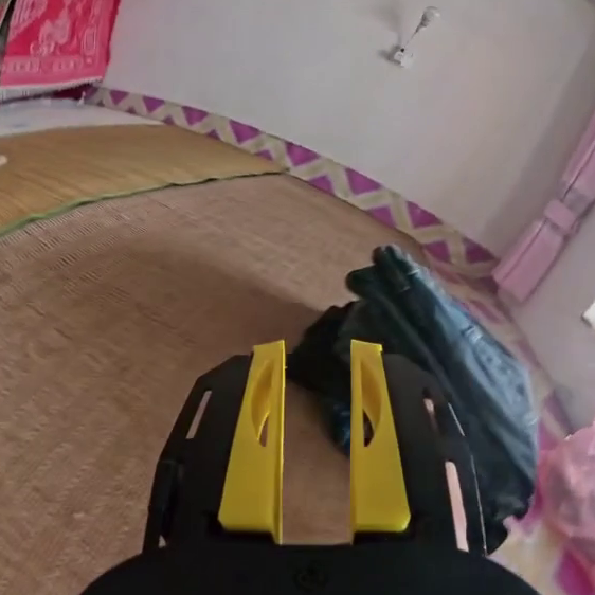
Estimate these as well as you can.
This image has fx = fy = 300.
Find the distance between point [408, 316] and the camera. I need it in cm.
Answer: 44.4
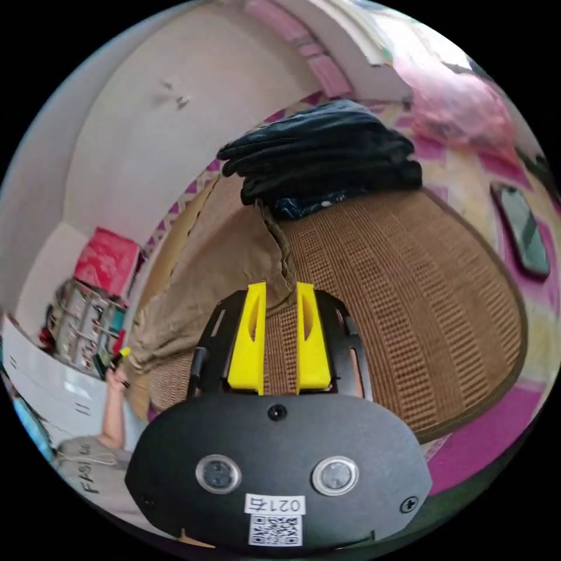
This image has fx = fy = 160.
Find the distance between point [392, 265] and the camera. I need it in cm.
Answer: 25.4
